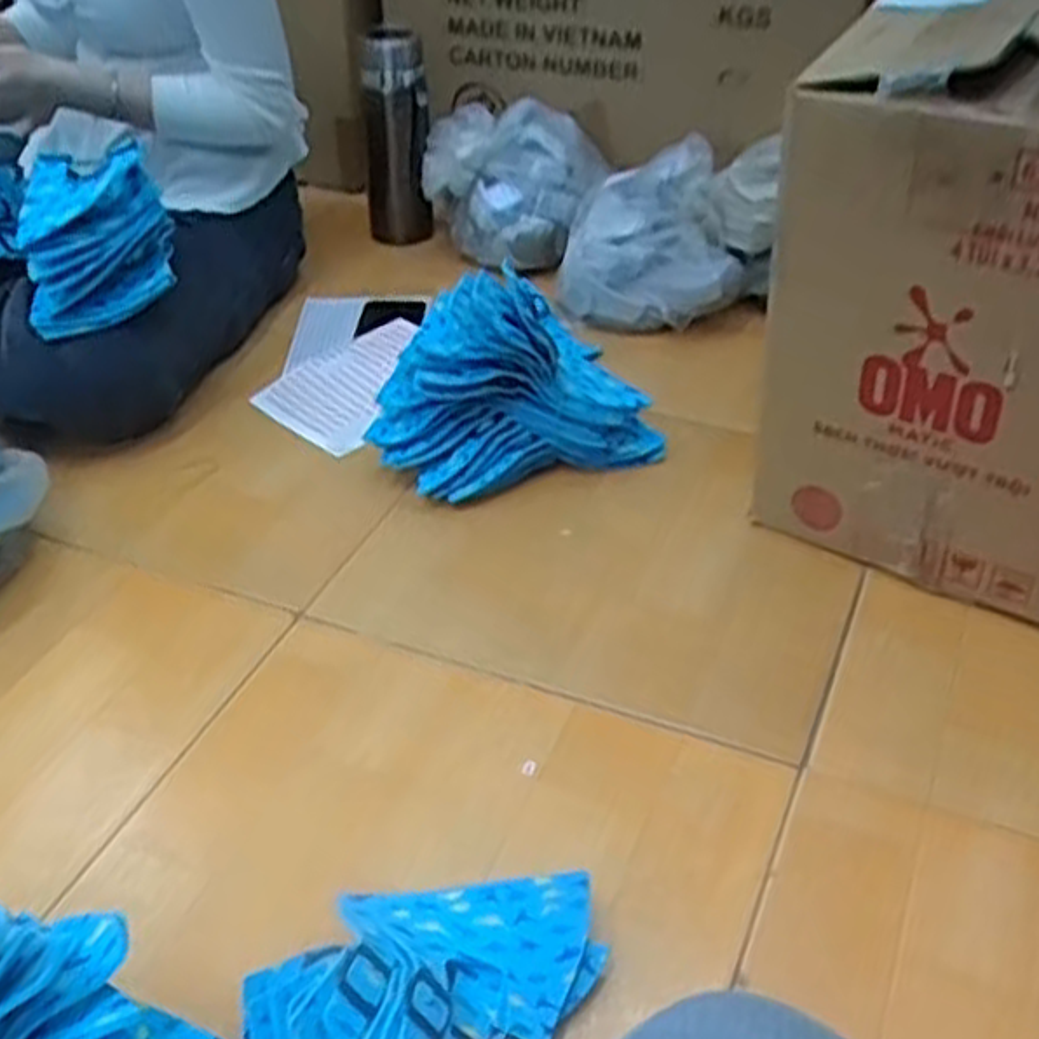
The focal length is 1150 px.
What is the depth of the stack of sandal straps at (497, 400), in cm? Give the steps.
Edge pixels: (462, 275), (654, 463)
Physical span ≈ 24.1 cm
Span in pixels = √((654 - 462)² + (463 - 275)²) = 269 px
Distance from the camera = focal length · physical span / span in pixels = 1150 · 24.1 / 269 = 103.0 cm
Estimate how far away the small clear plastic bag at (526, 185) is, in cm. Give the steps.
Edge pixels: (421, 175), (607, 175)
Physical span ≈ 22.4 cm
Span in pixels = 607 - 421 = 186 px
Distance from the camera = focal length · physical span / span in pixels = 1150 · 22.4 / 186 = 138.5 cm
